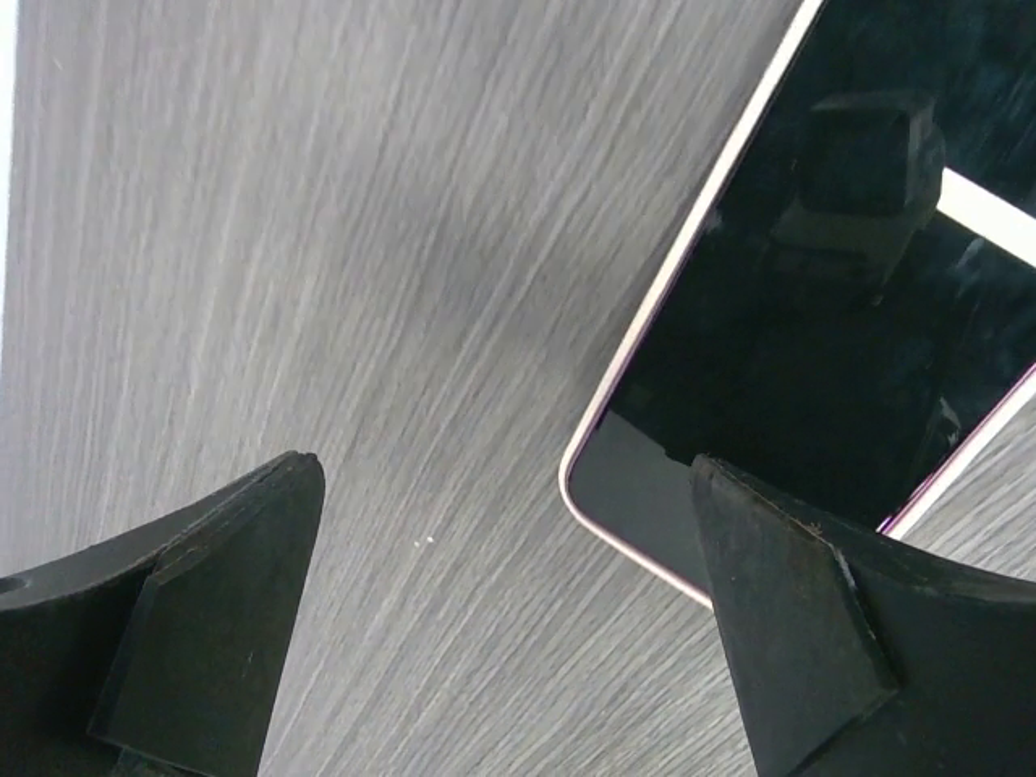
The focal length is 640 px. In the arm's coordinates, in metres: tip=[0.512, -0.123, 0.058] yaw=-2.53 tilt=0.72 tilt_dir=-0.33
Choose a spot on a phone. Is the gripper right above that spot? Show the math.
Phone: at (829, 339)
Spot straight below the gripper: (566, 419)
Error right in the picture ≈ 0.065 m
Error up in the picture ≈ 0.033 m
Picture right, in the arm's axes = (cos(yaw), sin(yaw)) = (cos(-2.53), sin(-2.53)) = (-0.819, -0.574)
Picture up, in the arm's axes = (-sin(yaw), cos(yaw)) = (0.574, -0.819)
Move = error right × picture right + error up × picture up = 0.065 × (-0.819, -0.574) + 0.033 × (0.574, -0.819) = (-0.034, -0.064) m
Target = tip + move = (0.512, -0.123) + (-0.034, -0.064) = (0.478, -0.187) m
Distance to move = √((-0.034)² + (-0.064)²) = 0.072 m
Lined up (within 0.02 m)? 0.072 ≥ 0.02, so no
